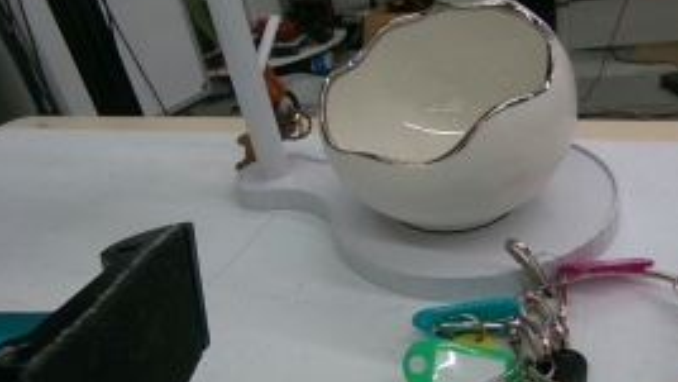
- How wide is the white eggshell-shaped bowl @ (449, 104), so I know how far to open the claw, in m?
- It's about 0.124 m across.
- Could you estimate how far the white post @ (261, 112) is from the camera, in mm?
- Estimated at 362 mm.
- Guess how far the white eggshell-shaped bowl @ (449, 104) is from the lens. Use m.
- Roughly 0.335 m.
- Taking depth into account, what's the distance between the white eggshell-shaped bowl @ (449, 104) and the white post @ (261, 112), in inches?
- The distance is about 4.9 in.
